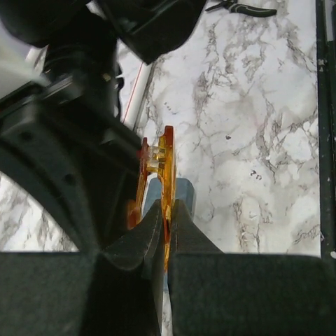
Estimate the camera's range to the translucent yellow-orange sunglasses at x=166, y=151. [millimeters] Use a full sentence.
The depth at the translucent yellow-orange sunglasses at x=166, y=151 is 121 mm.

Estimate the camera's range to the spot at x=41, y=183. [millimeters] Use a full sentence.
The depth at the spot at x=41, y=183 is 164 mm.

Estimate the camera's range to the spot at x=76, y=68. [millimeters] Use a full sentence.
The depth at the spot at x=76, y=68 is 190 mm.

